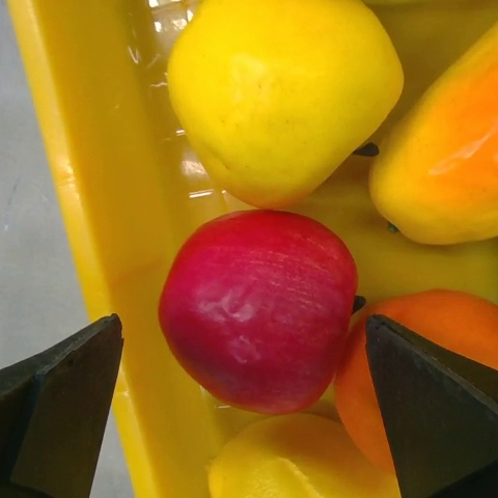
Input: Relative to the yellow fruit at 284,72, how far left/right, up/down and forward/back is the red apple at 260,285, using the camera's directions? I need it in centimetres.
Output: left: 0.6, down: 6.0, forward: 1.8
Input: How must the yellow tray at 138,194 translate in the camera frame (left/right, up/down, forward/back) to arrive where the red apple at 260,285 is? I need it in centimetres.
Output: right: 5.2, down: 3.6, back: 5.3
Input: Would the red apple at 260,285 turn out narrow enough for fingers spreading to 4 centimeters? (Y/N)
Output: N.
